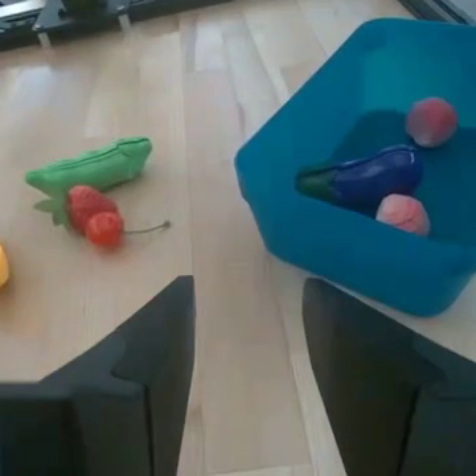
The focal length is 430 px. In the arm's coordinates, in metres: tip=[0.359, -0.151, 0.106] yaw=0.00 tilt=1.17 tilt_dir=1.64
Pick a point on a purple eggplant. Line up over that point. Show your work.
Purple eggplant: pixel (372, 173)
Going straight down, the gripper lands at: (270, 466)
Error right in the picture ≈ 0.078 m
Error up in the picture ≈ 0.146 m
Picture right, in the arm's axes = (cos(yaw), sin(yaw)) = (cos(0.00), sin(0.00)) = (1.000, 0.000)
Picture up, in the arm's axes = (-sin(yaw), cos(yaw)) = (0.000, 1.000)
Move = error right × picture right + error up × picture up = 0.078 × (1.000, 0.000) + 0.146 × (0.000, 1.000) = (0.078, 0.146) m
Goal = tip + move = (0.359, -0.151) + (0.078, 0.146) = (0.437, -0.005) m
Length of the move = √(0.078² + 0.146²) = 0.166 m
Already lined up (within 0.02 m)? 0.166 ≥ 0.02, so no
